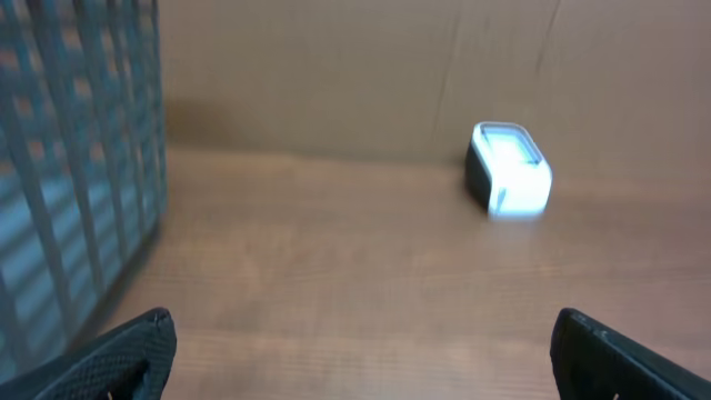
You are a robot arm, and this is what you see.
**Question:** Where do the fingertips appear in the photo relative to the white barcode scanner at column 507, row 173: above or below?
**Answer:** below

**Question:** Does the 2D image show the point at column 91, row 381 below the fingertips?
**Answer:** yes

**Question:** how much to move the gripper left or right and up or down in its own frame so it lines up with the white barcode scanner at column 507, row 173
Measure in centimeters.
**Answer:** 19.8 right; 10.5 down

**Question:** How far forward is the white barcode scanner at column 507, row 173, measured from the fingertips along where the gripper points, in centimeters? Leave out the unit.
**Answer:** 37.2

